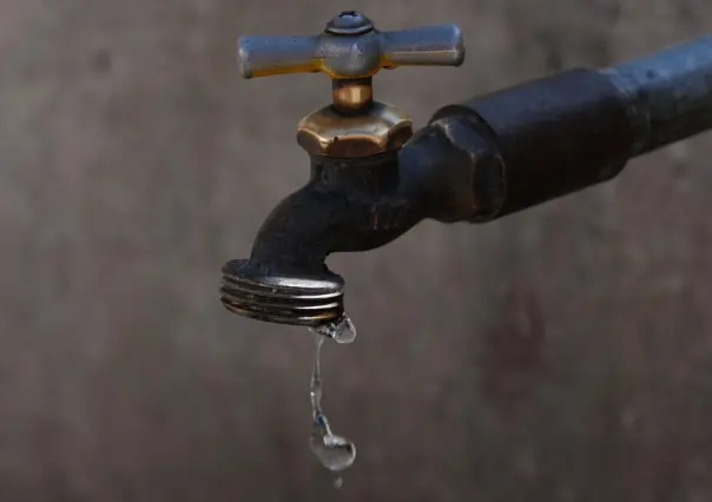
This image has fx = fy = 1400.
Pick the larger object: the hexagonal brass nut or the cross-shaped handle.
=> the cross-shaped handle
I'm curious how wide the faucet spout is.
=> 0.9 inches
